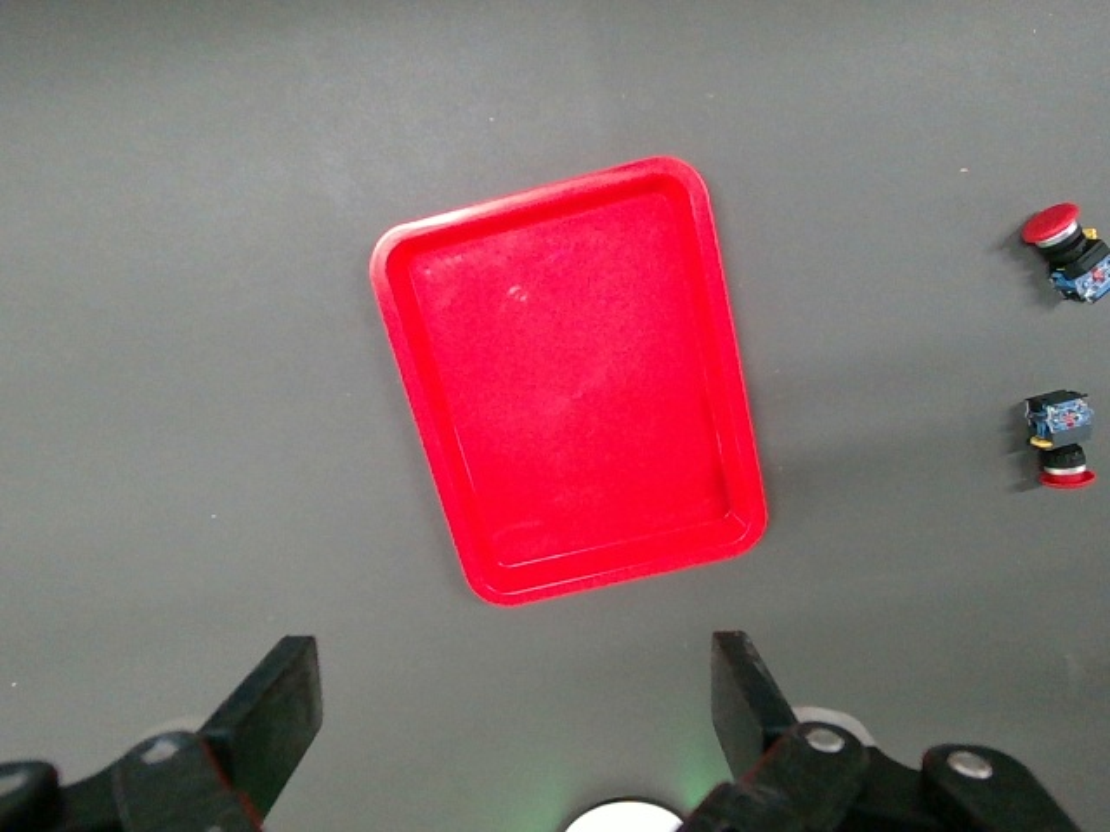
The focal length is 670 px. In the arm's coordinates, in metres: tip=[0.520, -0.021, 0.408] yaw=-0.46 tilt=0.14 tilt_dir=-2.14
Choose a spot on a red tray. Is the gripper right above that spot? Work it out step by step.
Red tray: at (573, 382)
Going straight down, the gripper lands at: (555, 386)
Error right in the picture ~ 0.014 m
Error up in the picture ~ 0.003 m
Picture right, in the arm's axes = (cos(yaw), sin(yaw)) = (cos(-0.46), sin(-0.46)) = (0.896, -0.444)
Picture up, in the arm's axes = (-sin(yaw), cos(yaw)) = (0.444, 0.896)
Move = error right * picture right + error up * picture up = 0.014 * (0.896, -0.444) + 0.003 * (0.444, 0.896) = (0.014, -0.004) m
New position = tip + move = (0.520, -0.021) + (0.014, -0.004) = (0.534, -0.025) m
Length of the move = sqrt(0.014**2 + (-0.004)**2) = 0.015 m
Lined up (within 0.02 m)? 0.015 < 0.02, so yes
